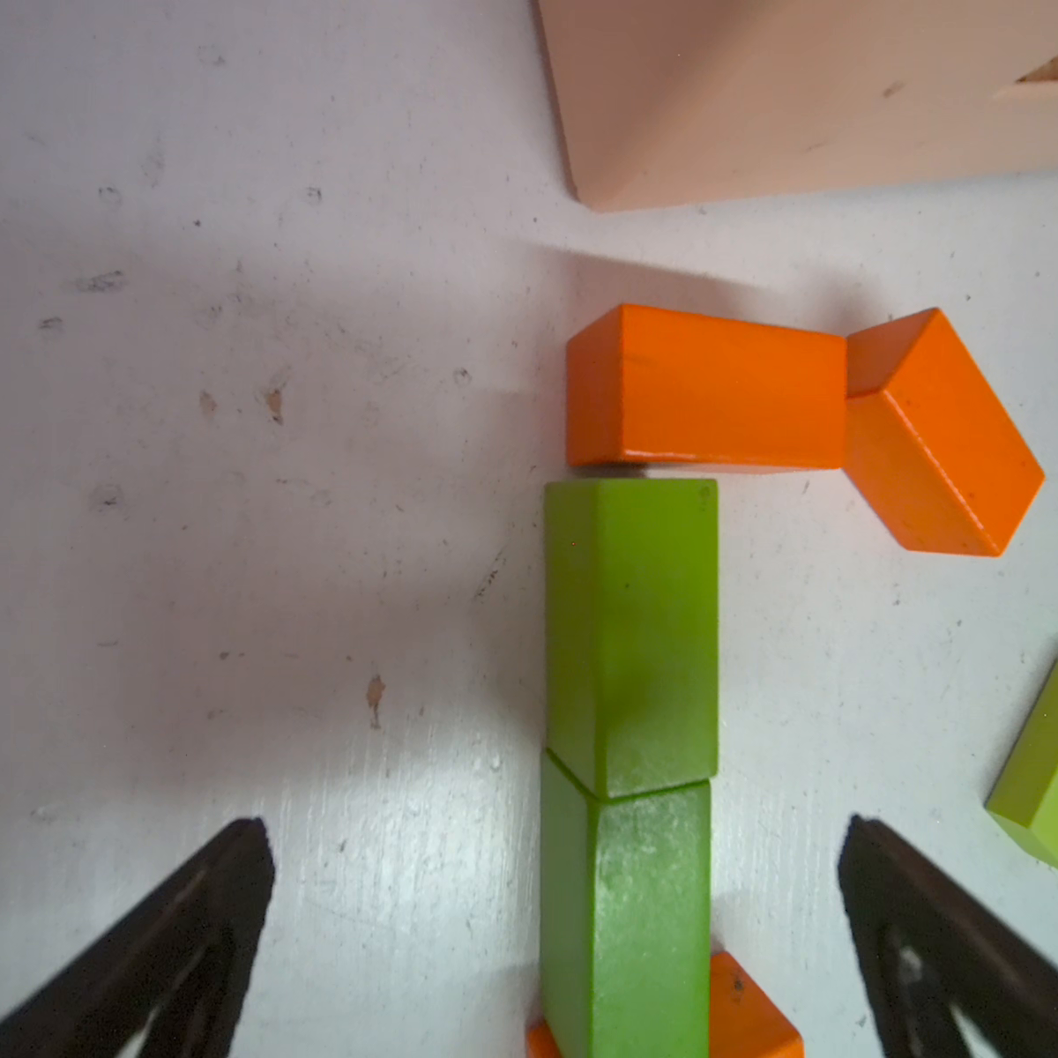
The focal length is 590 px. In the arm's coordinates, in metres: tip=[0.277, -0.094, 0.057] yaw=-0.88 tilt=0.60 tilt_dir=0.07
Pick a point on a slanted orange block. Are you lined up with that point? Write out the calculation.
Slanted orange block: at (749, 1026)
Spot straight below the gripper: (474, 753)
Offset right in the picture ≈ 0.061 m
Offset up in the picture ≈ -0.062 m
Picture right, in the arm's axes = (cos(yaw), sin(yaw)) = (cos(-0.88), sin(-0.88)) = (0.637, -0.771)
Picture up, in the arm's axes = (-sin(yaw), cos(yaw)) = (0.771, 0.637)
Move = offset right × picture right + offset up × picture up = 0.061 × (0.637, -0.771) + (-0.062) × (0.771, 0.637) = (-0.009, -0.087) m
Target = tip + move = (0.277, -0.094) + (-0.009, -0.087) = (0.268, -0.181) m
Length of the move = √((-0.009)² + (-0.087)²) = 0.087 m
Lined up (within 0.02 m)? 0.087 ≥ 0.02, so no
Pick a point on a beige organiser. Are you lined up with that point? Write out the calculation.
Beige organiser: at (714, 97)
Spot straight below the gripper: (474, 753)
Offset right in the picture ≈ 0.027 m
Offset up in the picture ≈ 0.116 m
Picture right, in the arm's axes = (cos(yaw), sin(yaw)) = (cos(-0.88), sin(-0.88)) = (0.637, -0.771)
Picture up, in the arm's axes = (-sin(yaw), cos(yaw)) = (0.771, 0.637)
Move = offset right × picture right + offset up × picture up = 0.027 × (0.637, -0.771) + 0.116 × (0.771, 0.637) = (0.107, 0.053) m
Target = tip + move = (0.277, -0.094) + (0.107, 0.053) = (0.384, -0.041) m
Length of the move = √(0.107² + 0.053²) = 0.119 m
Lined up (within 0.02 m)? 0.119 ≥ 0.02, so no
